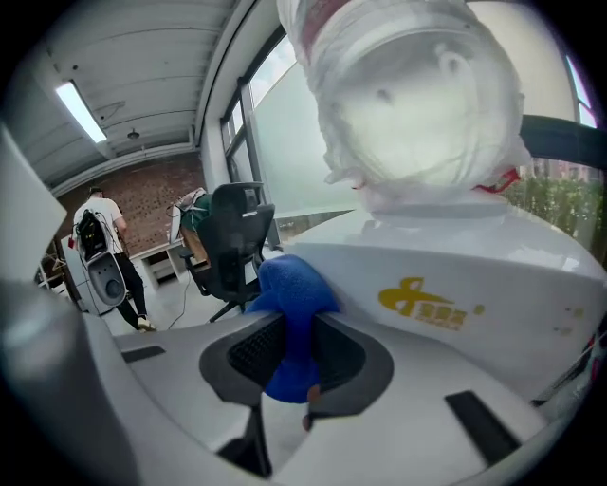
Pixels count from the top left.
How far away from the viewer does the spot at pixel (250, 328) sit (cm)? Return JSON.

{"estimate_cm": 7.2}

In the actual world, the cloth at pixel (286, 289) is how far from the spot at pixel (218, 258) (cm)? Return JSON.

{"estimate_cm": 81.8}

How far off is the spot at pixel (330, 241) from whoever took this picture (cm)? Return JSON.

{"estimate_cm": 11.4}

